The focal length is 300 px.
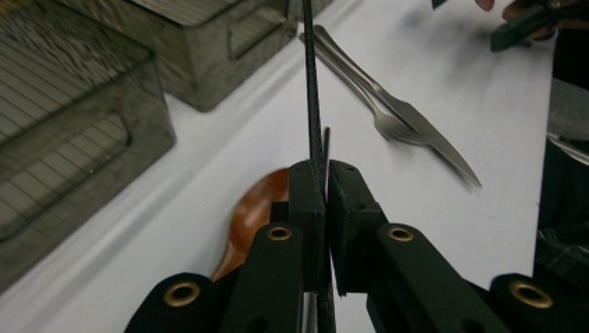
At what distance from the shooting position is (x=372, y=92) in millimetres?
282

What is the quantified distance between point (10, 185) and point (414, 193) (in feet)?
0.92

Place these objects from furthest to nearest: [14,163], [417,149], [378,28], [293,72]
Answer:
[378,28] → [293,72] → [417,149] → [14,163]

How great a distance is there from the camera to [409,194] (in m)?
0.23

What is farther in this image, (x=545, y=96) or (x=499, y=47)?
(x=545, y=96)

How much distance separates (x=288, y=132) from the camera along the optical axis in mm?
249

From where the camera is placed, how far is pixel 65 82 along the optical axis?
0.25 m

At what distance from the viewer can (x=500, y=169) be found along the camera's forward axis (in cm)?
25.0

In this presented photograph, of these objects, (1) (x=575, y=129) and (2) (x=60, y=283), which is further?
(1) (x=575, y=129)

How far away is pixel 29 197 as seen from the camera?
0.19 metres

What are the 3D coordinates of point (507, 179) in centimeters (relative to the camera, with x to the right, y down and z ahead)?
(17.5, 1.1, 24.5)

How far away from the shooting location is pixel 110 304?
0.17 meters

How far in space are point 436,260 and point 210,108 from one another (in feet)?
0.73

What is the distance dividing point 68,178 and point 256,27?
17.8 cm

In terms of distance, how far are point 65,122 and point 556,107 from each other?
1.41 meters

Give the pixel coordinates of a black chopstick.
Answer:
[310,89]

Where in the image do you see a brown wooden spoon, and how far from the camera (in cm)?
(256, 204), 19.3 cm

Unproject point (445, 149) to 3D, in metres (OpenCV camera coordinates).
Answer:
(0.124, -0.014, 0.247)

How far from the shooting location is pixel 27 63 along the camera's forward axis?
0.26 m
